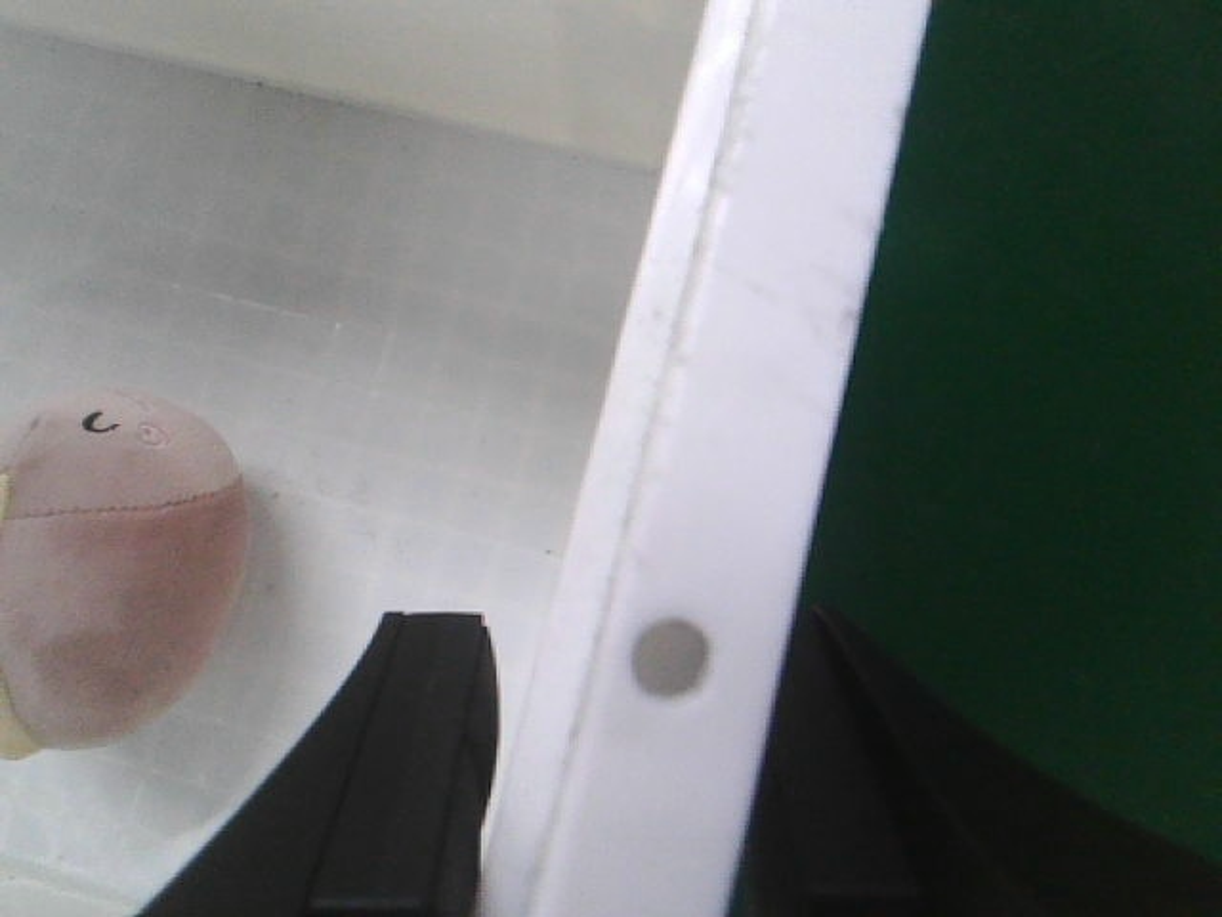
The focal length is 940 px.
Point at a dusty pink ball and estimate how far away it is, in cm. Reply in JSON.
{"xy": [115, 572], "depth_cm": 24.4}
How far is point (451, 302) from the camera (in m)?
0.313
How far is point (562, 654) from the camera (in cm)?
8.0
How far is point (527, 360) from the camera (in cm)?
31.0
